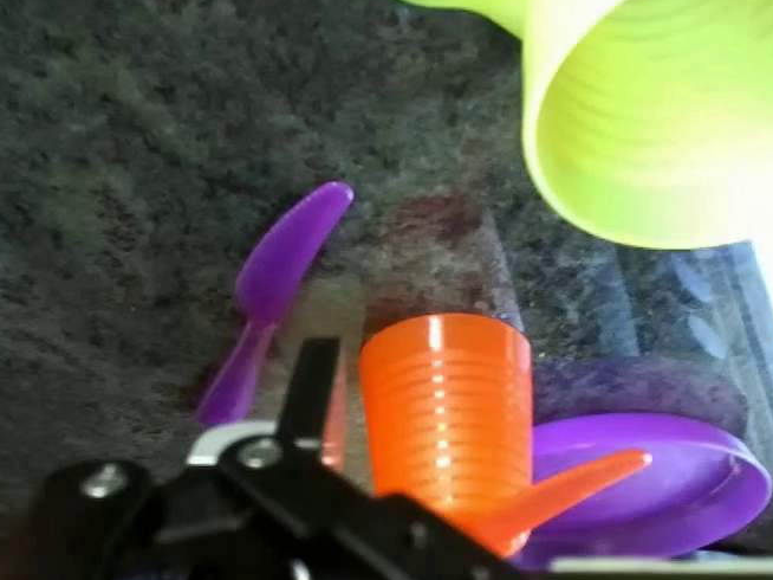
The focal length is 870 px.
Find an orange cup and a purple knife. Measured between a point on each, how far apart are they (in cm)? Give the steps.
Orange cup: at (446, 365), depth ≈ 34.4 cm
Purple knife: at (283, 255), depth ≈ 31.7 cm
Gap across the image ≈ 7.4 cm
Depth gap = 34.4 − 31.7 = 2.7 cm
Total distance = √(gap across the image² + depth gap²) = √(7.4² + 2.7²) = 7.9 cm
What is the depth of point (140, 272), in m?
0.324
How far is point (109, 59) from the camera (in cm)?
24.6
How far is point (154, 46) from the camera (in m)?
0.242
